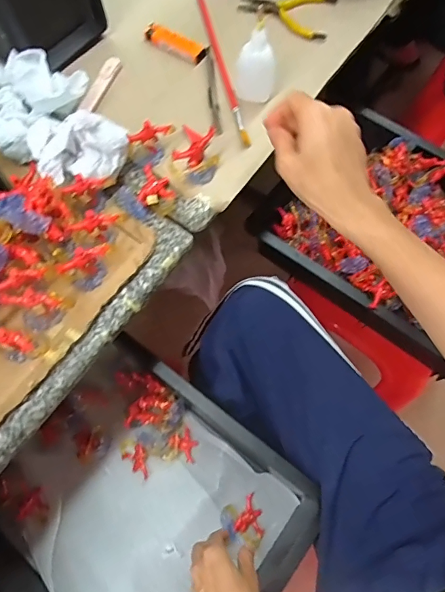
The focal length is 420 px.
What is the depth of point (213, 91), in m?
0.50
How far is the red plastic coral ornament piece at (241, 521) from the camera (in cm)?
55.5
